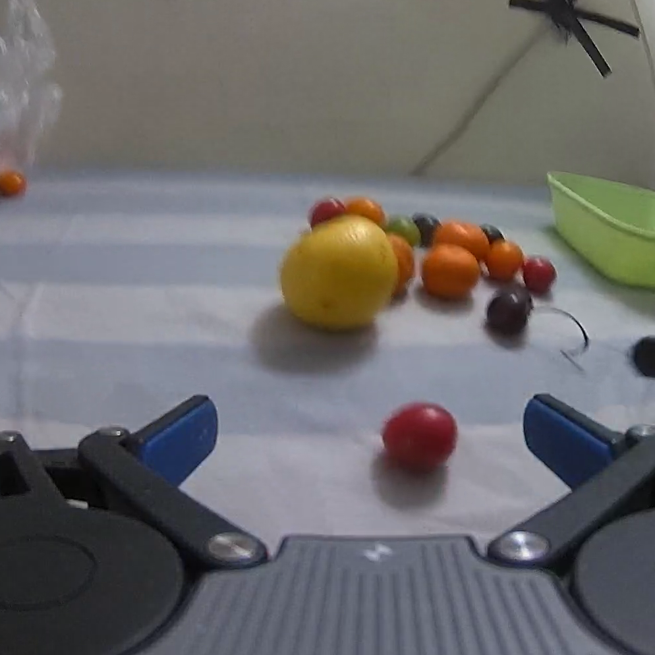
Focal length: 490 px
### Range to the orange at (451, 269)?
304 millimeters

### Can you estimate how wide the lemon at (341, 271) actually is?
62 millimeters

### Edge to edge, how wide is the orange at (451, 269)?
38 millimeters

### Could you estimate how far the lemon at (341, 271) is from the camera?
241 millimeters

